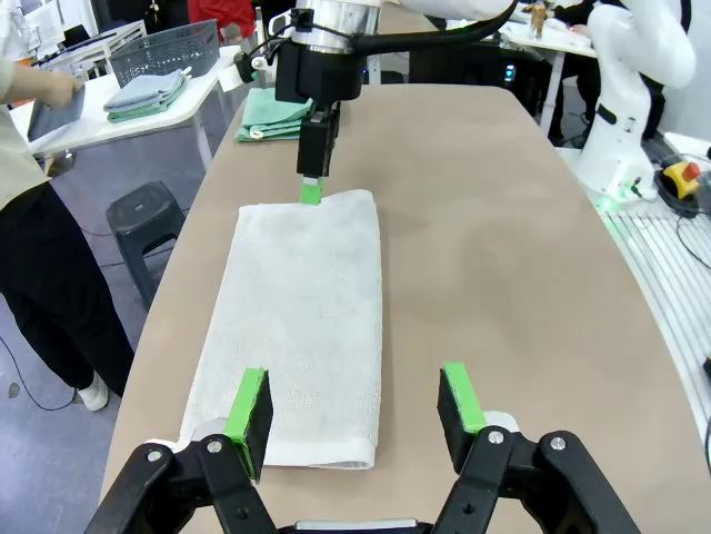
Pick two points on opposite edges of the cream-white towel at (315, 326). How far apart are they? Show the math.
True size ≈ 18.4 cm
Edge pixels: (210, 322), (381, 330)
Size in the image = √((381 - 210)² + (330 - 322)²) = 171 px
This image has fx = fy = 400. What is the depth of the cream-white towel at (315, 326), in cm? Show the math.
Distance = focal length × true size / size in the image = 400 × 18.4 / 171 = 43.0 cm
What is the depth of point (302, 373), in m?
0.37
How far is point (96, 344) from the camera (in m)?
0.94
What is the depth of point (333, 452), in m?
0.32
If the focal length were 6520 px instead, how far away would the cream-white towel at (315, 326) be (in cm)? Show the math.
Distance = focal length × true size / size in the image = 6520 × 18.4 / 171 = 701.6 cm
